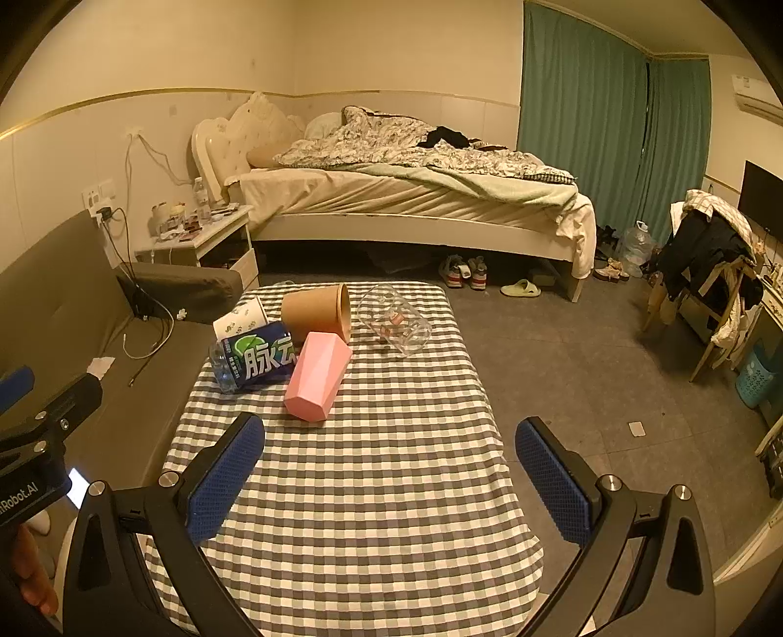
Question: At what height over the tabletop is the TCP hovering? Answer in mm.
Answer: 190 millimeters

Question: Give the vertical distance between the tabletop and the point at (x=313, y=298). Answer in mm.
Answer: 75 millimeters

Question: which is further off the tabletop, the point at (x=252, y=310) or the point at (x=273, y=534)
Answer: the point at (x=252, y=310)

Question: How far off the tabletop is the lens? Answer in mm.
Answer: 300 millimeters

